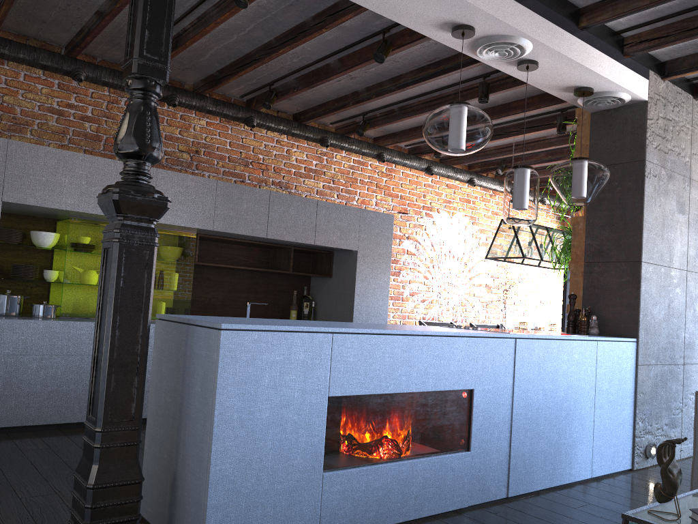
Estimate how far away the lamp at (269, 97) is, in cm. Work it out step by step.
Endpoints: (274, 89), (265, 109)
Physical span ≈ 18.1 cm
Apparent span = √((274 - 265)² + (109 - 89)²) = 22 px
Focal length ≈ 600 px
Distance = focal length × physical span / apparent span = 600 × 18.1 / 22 = 493.6 cm
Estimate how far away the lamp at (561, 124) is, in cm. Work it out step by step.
Endpoints: (561, 111), (561, 134)
Physical span ≈ 19.7 cm
Apparent span = 134 - 111 = 23 px
Distance = focal length × physical span / apparent span = 600 × 19.7 / 23 = 513.9 cm
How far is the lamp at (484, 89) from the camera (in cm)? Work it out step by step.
Endpoints: (484, 77), (482, 104)
Physical span ≈ 20.1 cm
Apparent span = √((484 - 482)² + (104 - 77)²) = 27 px
Distance = focal length × physical span / apparent span = 600 × 20.1 / 27 = 446.7 cm
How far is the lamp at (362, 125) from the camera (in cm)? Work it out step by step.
Endpoints: (364, 115), (356, 134)
Physical span ≈ 20.0 cm
Apparent span = √((364 - 356)² + (134 - 115)²) = 21 px
Distance = focal length × physical span / apparent span = 600 × 20.0 / 21 = 571.4 cm
